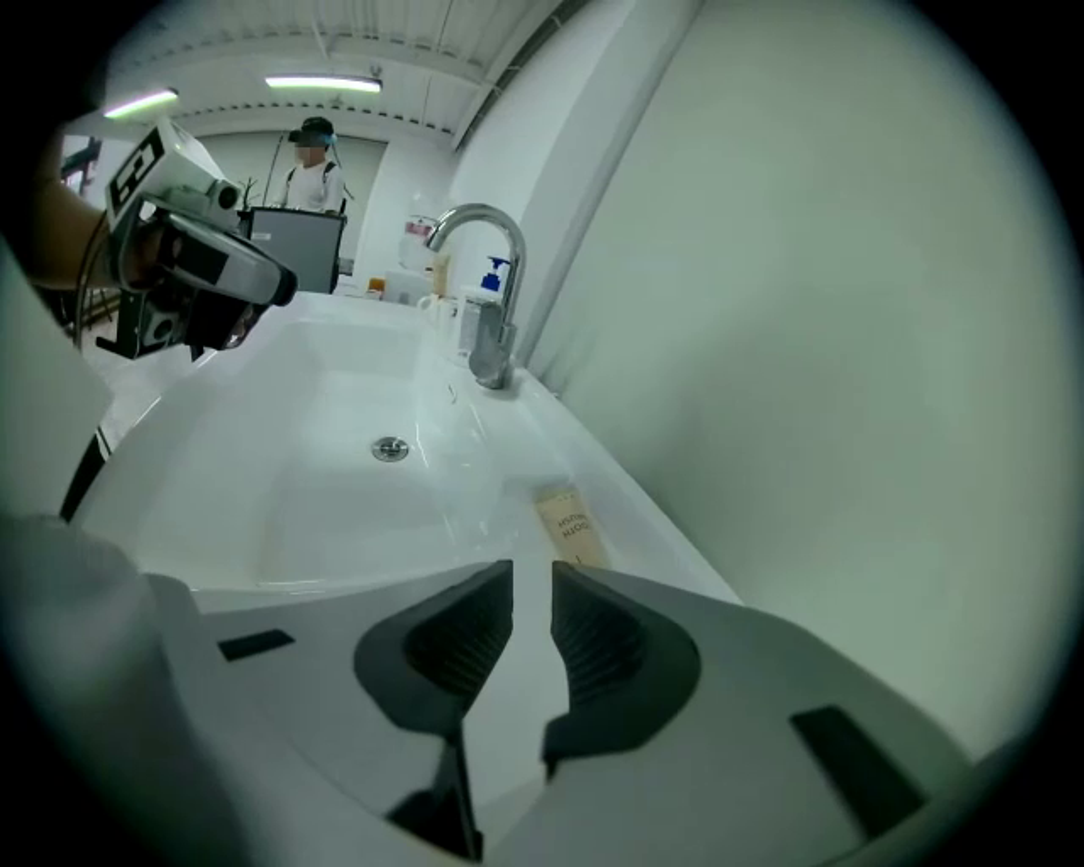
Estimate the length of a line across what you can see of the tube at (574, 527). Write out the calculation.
Real span ≈ 4.2 cm
Edge pixels: (551, 539), (591, 519)
Span in the image = √((591 - 551)² + (539 - 519)²) = 45 px
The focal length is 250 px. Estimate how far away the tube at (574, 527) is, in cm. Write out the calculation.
Depth = focal length · real span / span in the image = 250 · 4.2 / 45 = 23.3 cm
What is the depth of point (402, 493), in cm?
34.7
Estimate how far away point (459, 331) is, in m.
0.422
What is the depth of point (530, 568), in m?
0.204
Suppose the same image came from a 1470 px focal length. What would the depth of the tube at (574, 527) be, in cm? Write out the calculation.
Depth = focal length · real span / span in the image = 1470 · 4.2 / 45 = 137.2 cm
